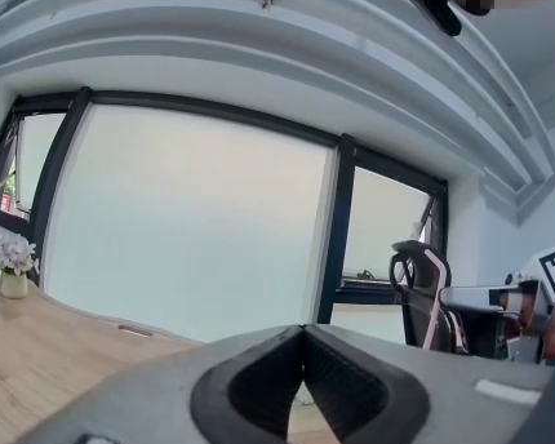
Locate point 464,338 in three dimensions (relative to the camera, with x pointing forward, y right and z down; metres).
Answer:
(0.171, 0.256, 0.164)

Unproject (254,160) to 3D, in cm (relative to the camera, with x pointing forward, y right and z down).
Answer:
(105.2, -12.7, -33.5)

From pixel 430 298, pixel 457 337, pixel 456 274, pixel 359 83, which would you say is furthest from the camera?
pixel 456 274

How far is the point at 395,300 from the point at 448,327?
2.845ft

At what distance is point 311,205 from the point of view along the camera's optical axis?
1073mm

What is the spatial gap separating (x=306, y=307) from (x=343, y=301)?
20.3 cm

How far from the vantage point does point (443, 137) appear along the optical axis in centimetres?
88.1

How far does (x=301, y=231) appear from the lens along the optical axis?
3.417ft

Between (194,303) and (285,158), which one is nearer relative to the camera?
(194,303)

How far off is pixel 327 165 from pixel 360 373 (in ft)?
3.80

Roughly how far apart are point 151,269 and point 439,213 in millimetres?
1871

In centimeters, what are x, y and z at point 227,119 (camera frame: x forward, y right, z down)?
(104.1, -28.9, -57.9)

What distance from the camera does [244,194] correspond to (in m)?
1.02

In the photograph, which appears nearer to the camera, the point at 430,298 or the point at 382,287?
the point at 430,298

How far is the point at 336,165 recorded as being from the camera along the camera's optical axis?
1.05 m

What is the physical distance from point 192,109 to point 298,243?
3.128ft

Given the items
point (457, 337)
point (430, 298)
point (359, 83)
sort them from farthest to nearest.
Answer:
1. point (359, 83)
2. point (430, 298)
3. point (457, 337)

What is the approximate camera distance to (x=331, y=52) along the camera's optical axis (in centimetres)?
76.5

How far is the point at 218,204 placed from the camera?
98.8 cm

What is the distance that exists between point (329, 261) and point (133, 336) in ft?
2.77

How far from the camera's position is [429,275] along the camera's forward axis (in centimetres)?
41.3

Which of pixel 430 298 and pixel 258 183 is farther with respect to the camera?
pixel 258 183

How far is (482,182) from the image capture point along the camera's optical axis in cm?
91.4
